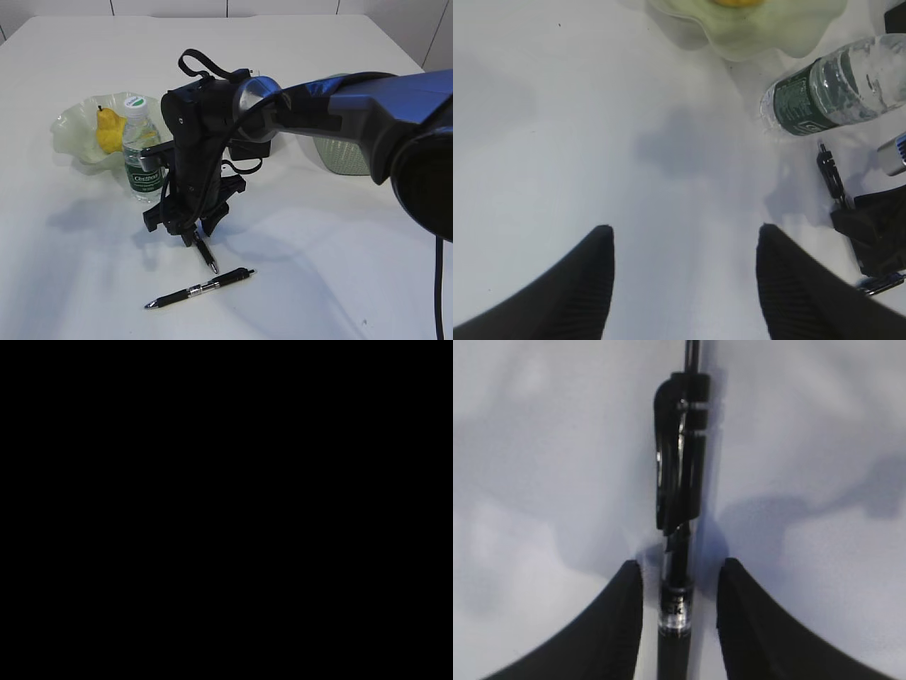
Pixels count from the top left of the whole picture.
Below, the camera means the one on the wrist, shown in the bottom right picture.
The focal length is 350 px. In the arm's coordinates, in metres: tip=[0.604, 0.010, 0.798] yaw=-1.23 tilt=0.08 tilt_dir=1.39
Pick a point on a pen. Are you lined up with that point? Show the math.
Pen: at (678, 503)
Going straight down, the gripper lands at: (677, 569)
Offset right in the picture ≈ 0.000 m
Offset up in the picture ≈ 0.027 m
Picture right, in the arm's axes = (cos(yaw), sin(yaw)) = (cos(-1.23), sin(-1.23)) = (0.334, -0.942)
Picture up, in the arm's axes = (-sin(yaw), cos(yaw)) = (0.942, 0.334)
Move = offset right · picture right + offset up · picture up = 0.000 · (0.334, -0.942) + 0.027 · (0.942, 0.334) = (0.025, 0.009) m
New position = tip + move = (0.604, 0.010) + (0.025, 0.009) = (0.629, 0.019) m
Distance to move = √(0.025² + 0.009²) = 0.027 m
Lined up (within 0.02 m)? 0.027 ≥ 0.02, so no
